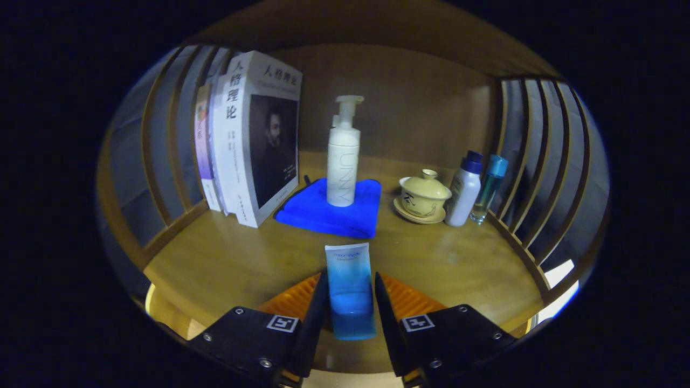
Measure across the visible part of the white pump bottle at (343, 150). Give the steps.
Real size ≈ 4.0 cm
Endpoints: (327, 149), (358, 152)
Size in pixels = √((358 - 327)² + (152 - 149)²) = 31 px
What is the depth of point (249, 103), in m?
0.137
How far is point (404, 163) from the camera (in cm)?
31.8
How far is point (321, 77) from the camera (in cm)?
23.9
